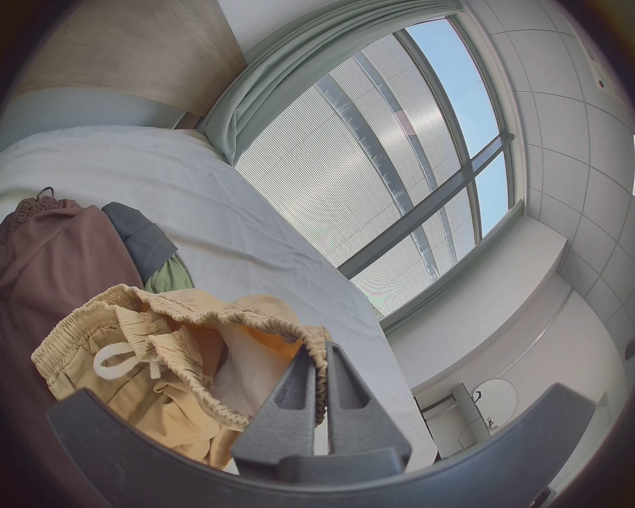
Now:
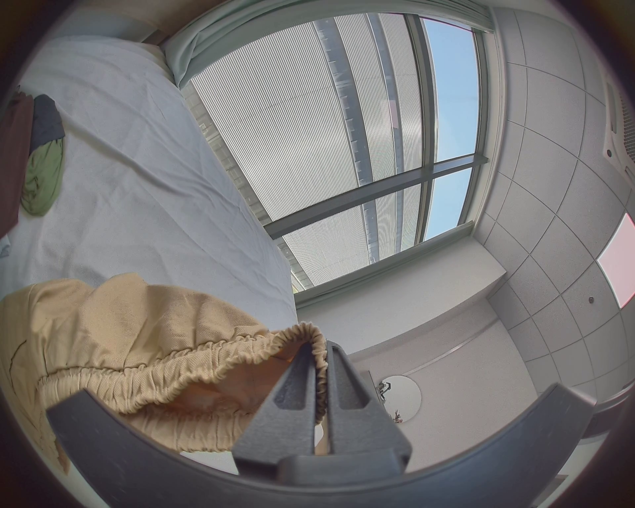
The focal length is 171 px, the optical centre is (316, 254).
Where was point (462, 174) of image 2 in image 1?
[499, 160]
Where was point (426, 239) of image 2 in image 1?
[485, 235]
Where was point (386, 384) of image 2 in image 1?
[476, 393]
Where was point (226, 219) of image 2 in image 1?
[320, 277]
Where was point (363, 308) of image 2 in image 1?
[445, 322]
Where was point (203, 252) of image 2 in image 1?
[323, 316]
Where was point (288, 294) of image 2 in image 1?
[378, 328]
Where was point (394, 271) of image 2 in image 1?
[464, 276]
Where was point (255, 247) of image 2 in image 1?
[344, 294]
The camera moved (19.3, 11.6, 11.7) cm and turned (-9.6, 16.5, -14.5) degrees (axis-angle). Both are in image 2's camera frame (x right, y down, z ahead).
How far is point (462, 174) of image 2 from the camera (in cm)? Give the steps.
Same point in image 1: (499, 160)
Lens distortion: too large to triangulate
Depth: about 147.7 cm
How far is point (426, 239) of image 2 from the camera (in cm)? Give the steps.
Same point in image 1: (485, 235)
Lens distortion: too large to triangulate
Depth: about 205.3 cm
